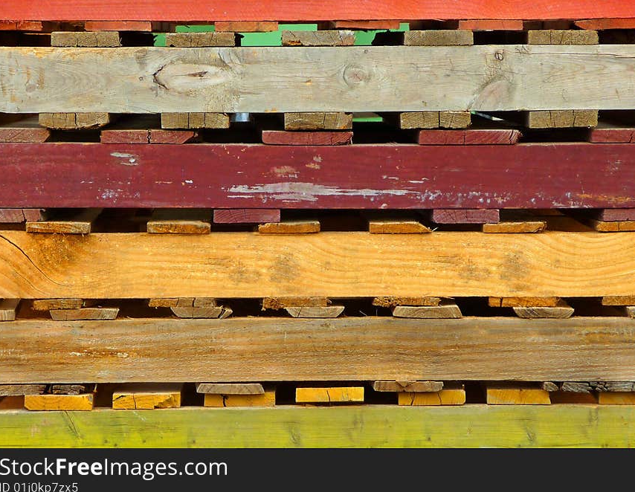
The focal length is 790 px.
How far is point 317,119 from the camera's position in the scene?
11.2 feet

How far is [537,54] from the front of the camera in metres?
3.39

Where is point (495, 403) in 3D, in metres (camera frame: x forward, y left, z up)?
(3.73, -0.84, -0.75)

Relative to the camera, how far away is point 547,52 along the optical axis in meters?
3.40

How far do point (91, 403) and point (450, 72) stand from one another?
7.26 ft

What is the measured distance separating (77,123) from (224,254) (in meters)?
0.85

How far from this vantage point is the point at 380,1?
3366 millimetres

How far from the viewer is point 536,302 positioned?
11.9ft

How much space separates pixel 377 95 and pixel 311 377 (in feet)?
4.31

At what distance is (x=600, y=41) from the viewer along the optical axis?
382 centimetres

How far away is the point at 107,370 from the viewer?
11.9 feet

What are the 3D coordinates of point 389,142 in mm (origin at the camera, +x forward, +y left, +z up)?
(3776, -344, 497)

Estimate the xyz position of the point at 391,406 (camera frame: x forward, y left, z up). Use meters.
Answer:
(3.72, -0.35, -0.76)

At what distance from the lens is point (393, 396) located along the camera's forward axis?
3977 millimetres

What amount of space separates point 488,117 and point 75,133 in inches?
96.4

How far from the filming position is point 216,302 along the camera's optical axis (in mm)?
3613

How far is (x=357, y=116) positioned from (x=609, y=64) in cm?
207

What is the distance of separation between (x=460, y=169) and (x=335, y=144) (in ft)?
1.83
